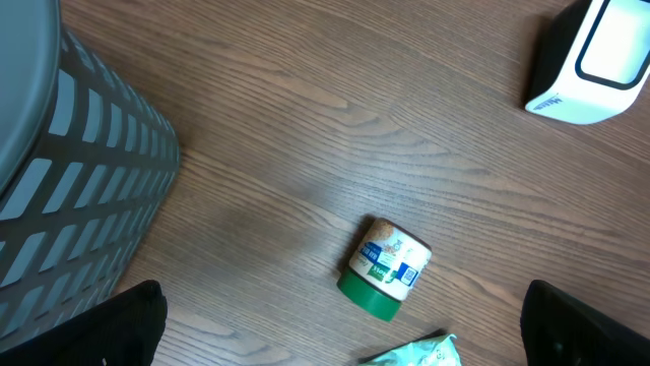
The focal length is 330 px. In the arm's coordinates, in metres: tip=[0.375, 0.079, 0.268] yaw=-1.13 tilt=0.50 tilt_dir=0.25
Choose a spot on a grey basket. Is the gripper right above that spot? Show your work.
Grey basket: at (88, 159)
Where the gripper would land: (299, 222)
Error right in the picture ≈ -0.107 m
Error up in the picture ≈ 0.047 m
Picture right, in the arm's axes = (cos(yaw), sin(yaw)) = (cos(-1.13), sin(-1.13)) = (0.427, -0.904)
Picture up, in the arm's axes = (-sin(yaw), cos(yaw)) = (0.904, 0.427)
Move = error right * picture right + error up * picture up = -0.107 * (0.427, -0.904) + 0.047 * (0.904, 0.427) = (-0.003, 0.117) m
Goal = tip + move = (0.375, 0.079) + (-0.003, 0.117) = (0.372, 0.196) m
Distance to move = sqrt((-0.003)^2 + 0.117^2) = 0.117 m
Lined up (within 0.02 m)? 0.117 >= 0.02, so no
